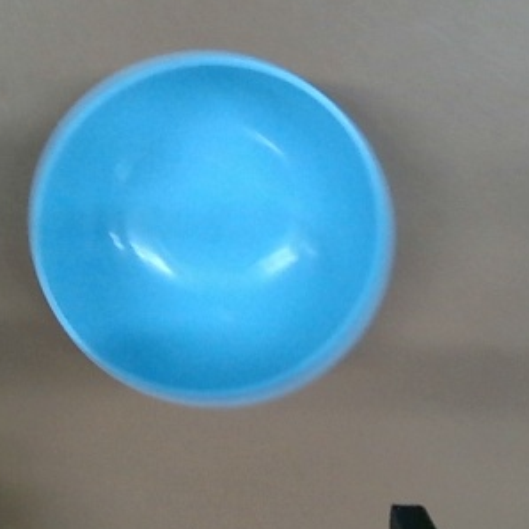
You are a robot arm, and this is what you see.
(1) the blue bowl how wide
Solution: approx. 13.7 centimetres
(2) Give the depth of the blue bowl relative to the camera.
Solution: approx. 30.2 centimetres
